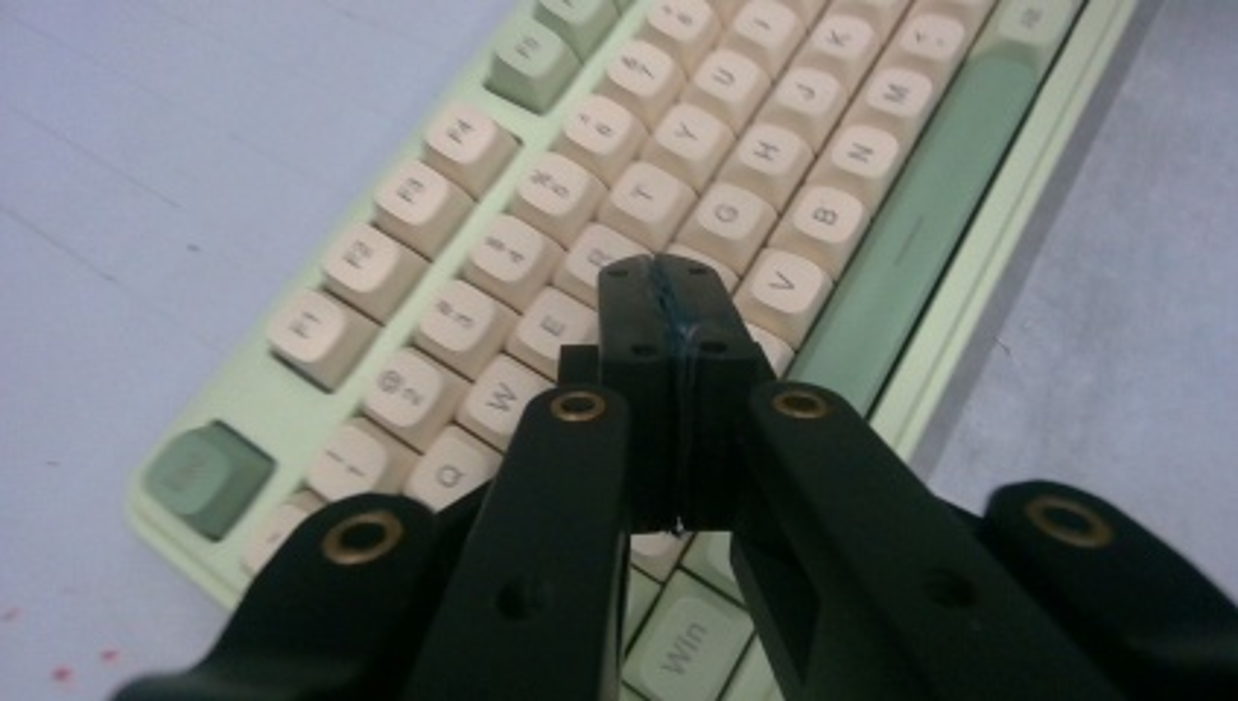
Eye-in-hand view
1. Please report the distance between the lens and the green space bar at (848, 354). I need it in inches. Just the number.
5.1
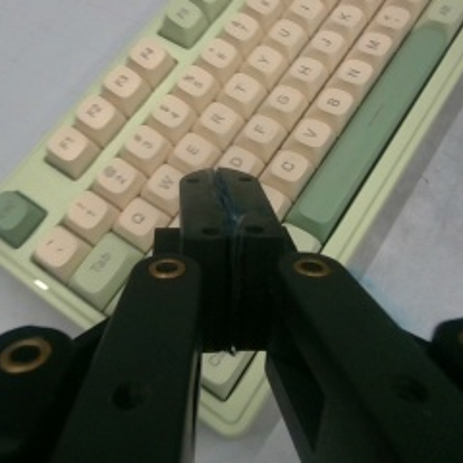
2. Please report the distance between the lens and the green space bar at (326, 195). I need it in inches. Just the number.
6.5
